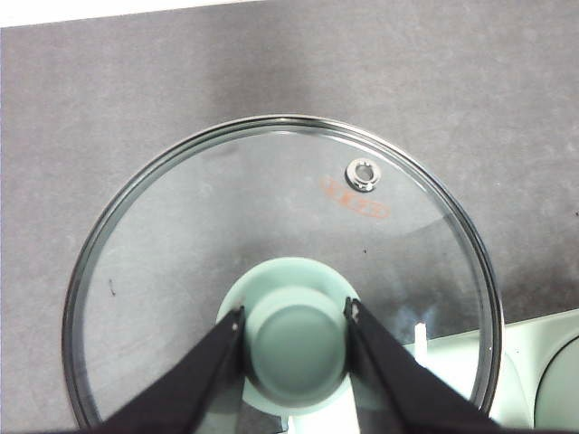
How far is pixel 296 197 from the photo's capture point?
0.40 m

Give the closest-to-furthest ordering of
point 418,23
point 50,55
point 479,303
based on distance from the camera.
1. point 479,303
2. point 50,55
3. point 418,23

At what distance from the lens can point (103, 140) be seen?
39.8 cm

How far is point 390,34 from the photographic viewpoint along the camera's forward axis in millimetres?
455

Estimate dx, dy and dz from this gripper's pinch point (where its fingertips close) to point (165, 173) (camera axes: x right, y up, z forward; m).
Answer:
(-0.052, 0.047, 0.036)

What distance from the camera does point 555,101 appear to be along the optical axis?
1.475 feet

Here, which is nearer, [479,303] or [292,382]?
[292,382]

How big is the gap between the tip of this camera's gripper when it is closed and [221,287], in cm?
26.6

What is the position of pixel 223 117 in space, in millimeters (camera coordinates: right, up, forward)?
(-73, 101, 415)

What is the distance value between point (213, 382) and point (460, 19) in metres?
0.51

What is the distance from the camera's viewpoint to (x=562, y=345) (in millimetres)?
327

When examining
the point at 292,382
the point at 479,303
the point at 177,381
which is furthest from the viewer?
the point at 479,303

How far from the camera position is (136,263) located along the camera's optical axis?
37.7cm

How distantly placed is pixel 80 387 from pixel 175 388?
0.09 meters

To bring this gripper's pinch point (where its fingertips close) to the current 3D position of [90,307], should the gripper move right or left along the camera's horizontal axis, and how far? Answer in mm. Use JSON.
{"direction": "left", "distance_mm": 77}

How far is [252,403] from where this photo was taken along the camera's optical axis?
0.11 meters

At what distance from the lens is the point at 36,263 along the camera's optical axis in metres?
0.36

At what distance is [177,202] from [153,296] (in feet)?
0.29

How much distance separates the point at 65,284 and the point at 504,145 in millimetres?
446

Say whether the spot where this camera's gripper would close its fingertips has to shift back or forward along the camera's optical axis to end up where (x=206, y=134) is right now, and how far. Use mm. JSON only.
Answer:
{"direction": "forward", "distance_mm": 43}

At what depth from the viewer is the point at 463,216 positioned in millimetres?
167

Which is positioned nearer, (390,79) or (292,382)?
(292,382)

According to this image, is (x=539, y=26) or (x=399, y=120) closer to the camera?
(x=399, y=120)

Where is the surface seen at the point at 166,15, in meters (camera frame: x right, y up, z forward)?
(-0.138, 0.215, 0.440)

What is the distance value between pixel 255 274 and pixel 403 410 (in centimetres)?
6.6

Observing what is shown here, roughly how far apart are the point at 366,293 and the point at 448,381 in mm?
132

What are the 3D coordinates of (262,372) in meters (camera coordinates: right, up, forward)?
(-0.008, -0.039, 0.103)
